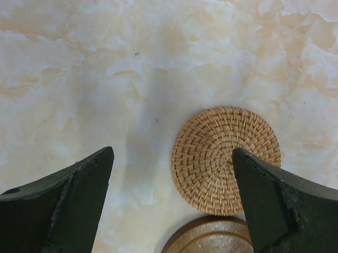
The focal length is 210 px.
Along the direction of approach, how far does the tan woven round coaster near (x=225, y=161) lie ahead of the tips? 12 mm
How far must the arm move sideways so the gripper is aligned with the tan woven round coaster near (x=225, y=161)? 46 mm to the right
